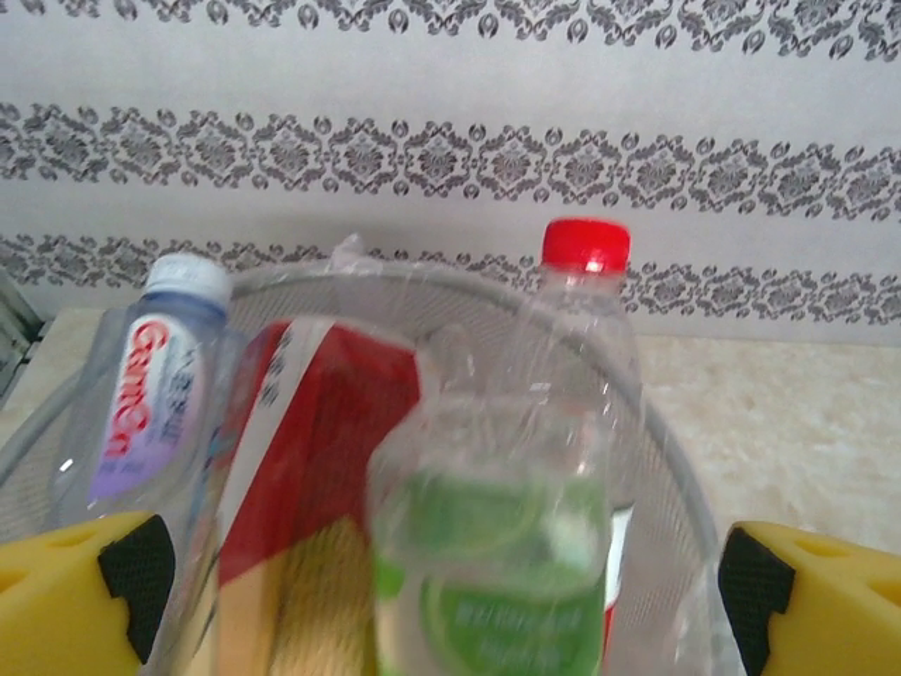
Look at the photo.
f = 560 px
Gripper aimed at the red-capped bottle at pixel 587,282, within 3 centimetres?
A) Yes B) No
Answer: B
Gripper aimed at the blurred green-labelled bottle at pixel 493,565, within 1.1 centimetres?
A) No B) Yes
Answer: A
how far do I still have to push forward to be even with the red-capped bottle at pixel 587,282
A) 100.6 centimetres B) 26.0 centimetres C) 51.1 centimetres D) 13.2 centimetres
Answer: D
